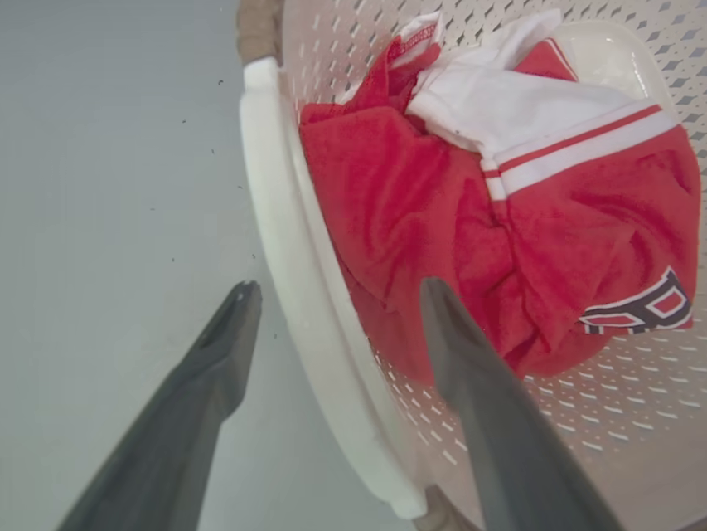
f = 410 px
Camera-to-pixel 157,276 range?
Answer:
271 mm
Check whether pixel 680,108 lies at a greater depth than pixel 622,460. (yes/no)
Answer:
yes
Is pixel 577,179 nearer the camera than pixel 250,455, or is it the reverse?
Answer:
pixel 577,179
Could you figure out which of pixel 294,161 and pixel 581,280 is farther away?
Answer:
pixel 581,280
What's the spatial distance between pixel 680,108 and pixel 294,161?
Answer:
318 mm
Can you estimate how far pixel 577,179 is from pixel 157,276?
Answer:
257 mm
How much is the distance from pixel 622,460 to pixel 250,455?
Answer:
214 mm
